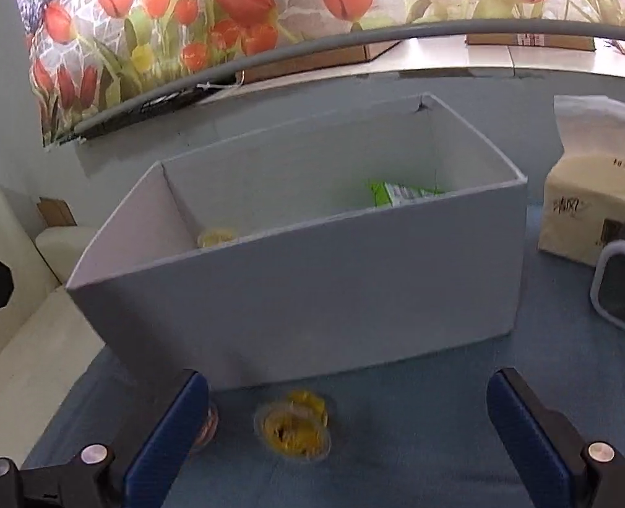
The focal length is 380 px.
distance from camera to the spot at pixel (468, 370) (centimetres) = 22.7
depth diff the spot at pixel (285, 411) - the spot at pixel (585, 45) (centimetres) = -20.9
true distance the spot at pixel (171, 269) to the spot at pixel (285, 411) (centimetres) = 10.0
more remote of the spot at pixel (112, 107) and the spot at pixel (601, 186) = spot at pixel (112, 107)
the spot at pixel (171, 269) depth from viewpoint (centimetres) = 19.9
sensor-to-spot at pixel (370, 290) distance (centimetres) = 21.1
